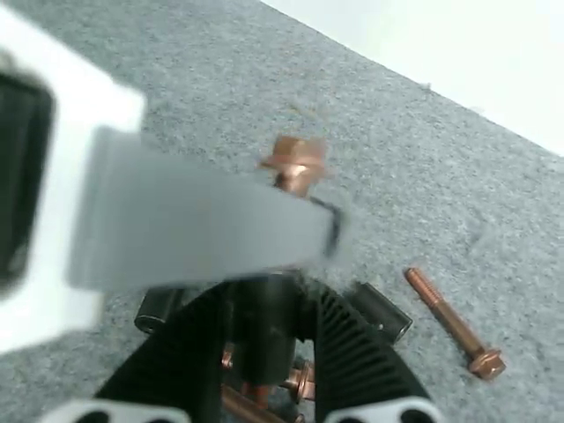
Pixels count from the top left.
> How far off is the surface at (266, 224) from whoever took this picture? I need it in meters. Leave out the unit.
0.078
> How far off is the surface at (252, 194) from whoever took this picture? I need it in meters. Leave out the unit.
0.073
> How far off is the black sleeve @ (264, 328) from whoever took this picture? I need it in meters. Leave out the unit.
0.112
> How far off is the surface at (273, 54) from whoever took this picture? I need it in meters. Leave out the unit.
0.464
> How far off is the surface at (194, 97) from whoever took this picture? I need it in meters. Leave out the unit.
0.370
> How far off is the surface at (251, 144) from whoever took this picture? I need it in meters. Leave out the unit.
0.331
